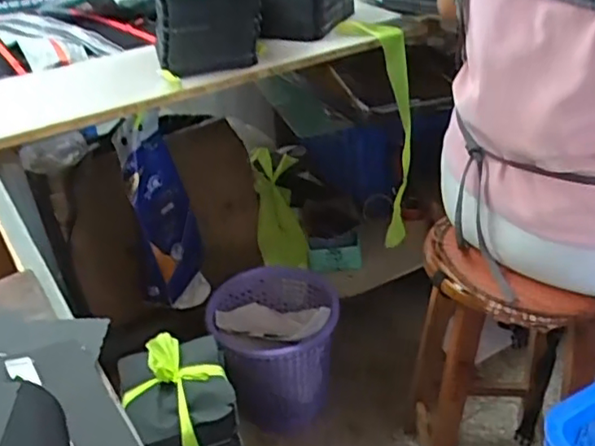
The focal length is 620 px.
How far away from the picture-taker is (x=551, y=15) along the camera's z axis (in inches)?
23.31

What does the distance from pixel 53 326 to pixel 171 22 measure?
80.3 cm

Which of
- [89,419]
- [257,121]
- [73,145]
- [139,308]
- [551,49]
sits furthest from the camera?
[257,121]

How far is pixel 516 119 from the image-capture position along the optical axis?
0.69 metres

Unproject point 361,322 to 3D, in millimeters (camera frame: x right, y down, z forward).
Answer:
(165, 256, 1596)

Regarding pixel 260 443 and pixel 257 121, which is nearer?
pixel 260 443

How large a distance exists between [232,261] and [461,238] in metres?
0.94

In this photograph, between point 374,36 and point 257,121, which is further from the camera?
point 257,121

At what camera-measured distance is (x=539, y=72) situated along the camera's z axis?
0.65m

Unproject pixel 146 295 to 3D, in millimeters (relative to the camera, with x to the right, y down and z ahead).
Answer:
(-357, 170, 1466)

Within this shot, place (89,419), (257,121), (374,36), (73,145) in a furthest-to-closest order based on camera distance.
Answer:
(257,121), (73,145), (374,36), (89,419)

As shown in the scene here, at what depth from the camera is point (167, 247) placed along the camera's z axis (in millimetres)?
1477

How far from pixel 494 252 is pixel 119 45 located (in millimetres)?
1192

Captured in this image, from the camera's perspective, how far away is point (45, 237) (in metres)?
1.36

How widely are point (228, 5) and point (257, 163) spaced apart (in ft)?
3.12

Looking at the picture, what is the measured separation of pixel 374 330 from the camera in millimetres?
1617

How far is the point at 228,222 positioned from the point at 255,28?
62.8 centimetres

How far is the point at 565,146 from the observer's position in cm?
71.5

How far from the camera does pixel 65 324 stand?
606 mm

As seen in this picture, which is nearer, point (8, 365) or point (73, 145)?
point (8, 365)

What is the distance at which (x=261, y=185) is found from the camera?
1.97 m

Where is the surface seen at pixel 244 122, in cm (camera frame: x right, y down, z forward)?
(-24.1, -45.8, 283.5)

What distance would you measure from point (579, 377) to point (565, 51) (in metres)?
0.48
